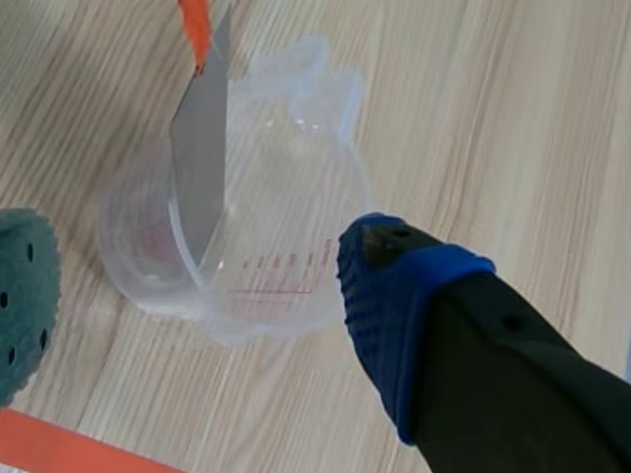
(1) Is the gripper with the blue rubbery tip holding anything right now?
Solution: No, its blue tip doesn't appear to be gripping anything.
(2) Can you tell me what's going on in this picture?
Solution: A robot gripper with a blue tip is over a light wood-grain surface where a clear plastic container with red markings lies, with a flat grey blade-like piece in front of it and a teal object with holes at the left edge.
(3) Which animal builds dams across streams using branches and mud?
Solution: The beaver
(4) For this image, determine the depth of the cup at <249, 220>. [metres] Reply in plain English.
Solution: The depth is 0.351 meters.
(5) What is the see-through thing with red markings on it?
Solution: A clear plastic measuring cup
